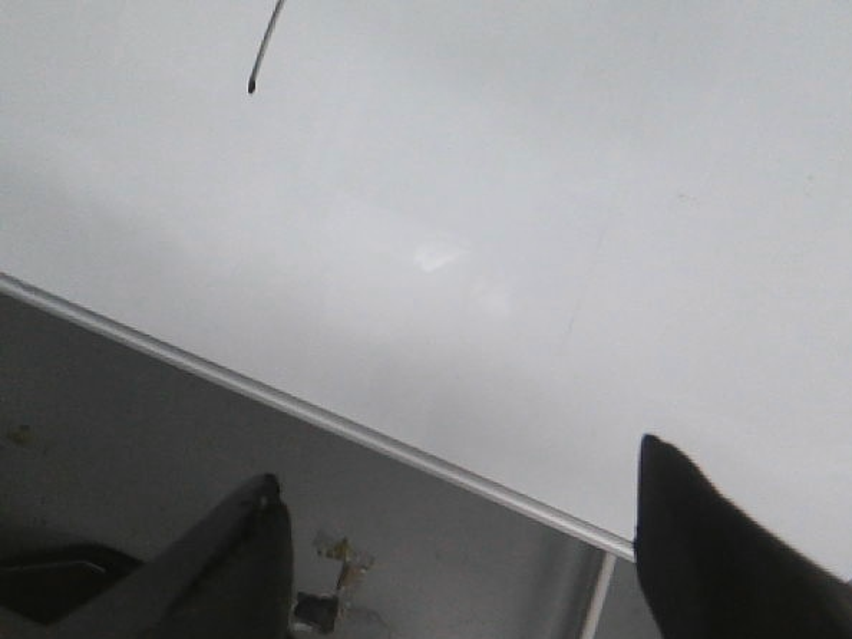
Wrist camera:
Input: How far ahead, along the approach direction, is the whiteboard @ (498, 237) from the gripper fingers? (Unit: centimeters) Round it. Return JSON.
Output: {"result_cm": 28}
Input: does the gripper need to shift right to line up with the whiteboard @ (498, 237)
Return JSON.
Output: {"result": true}
